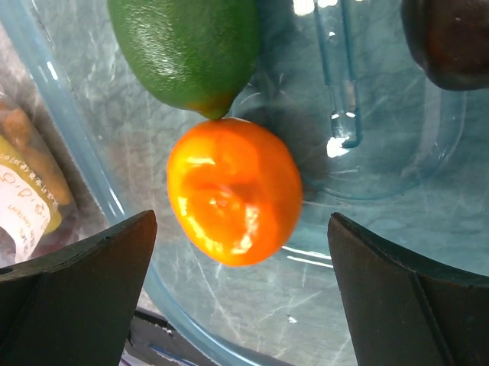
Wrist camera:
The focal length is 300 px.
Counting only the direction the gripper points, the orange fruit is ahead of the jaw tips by 0.9 centimetres.
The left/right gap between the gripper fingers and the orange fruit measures 0.2 centimetres to the left.
